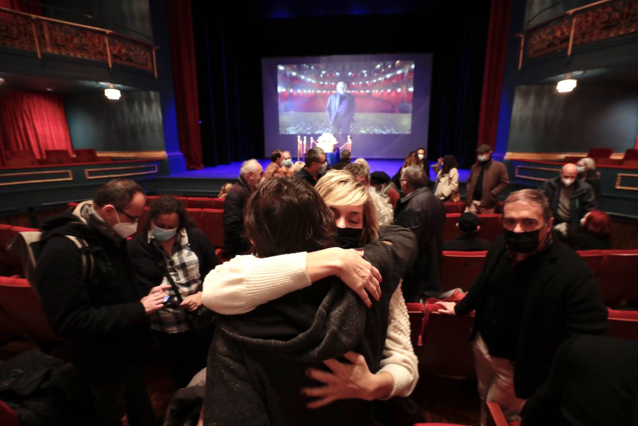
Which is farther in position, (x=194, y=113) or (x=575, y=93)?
(x=194, y=113)

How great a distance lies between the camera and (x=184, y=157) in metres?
9.55

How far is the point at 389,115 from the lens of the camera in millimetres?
11273

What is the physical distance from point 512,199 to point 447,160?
3.25 m

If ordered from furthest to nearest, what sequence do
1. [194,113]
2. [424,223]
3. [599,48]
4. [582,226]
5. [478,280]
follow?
1. [194,113]
2. [599,48]
3. [582,226]
4. [424,223]
5. [478,280]

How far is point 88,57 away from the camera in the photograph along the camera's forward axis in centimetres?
720

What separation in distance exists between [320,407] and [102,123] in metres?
12.0

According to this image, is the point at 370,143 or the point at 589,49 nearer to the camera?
the point at 589,49

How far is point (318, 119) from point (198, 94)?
4.22 metres

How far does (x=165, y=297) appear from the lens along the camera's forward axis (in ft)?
5.29

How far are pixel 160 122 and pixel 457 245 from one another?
8985 mm

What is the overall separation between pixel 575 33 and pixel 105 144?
12376 mm

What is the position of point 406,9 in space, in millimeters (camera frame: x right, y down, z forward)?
(2739, -6337, 9766)

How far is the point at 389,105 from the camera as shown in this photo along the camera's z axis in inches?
441

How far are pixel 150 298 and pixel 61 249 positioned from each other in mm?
438

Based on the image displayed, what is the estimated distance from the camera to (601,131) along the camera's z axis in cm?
787

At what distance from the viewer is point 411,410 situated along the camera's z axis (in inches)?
53.8

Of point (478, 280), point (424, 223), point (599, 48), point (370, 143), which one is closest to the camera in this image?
point (478, 280)

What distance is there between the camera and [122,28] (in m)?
8.27

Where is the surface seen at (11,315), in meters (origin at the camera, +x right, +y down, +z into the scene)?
(-2.14, 0.71, 2.18)

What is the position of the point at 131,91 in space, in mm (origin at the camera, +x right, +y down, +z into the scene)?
(-5430, -3497, 9070)

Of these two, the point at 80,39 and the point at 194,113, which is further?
the point at 194,113

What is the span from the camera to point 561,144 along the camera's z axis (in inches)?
314
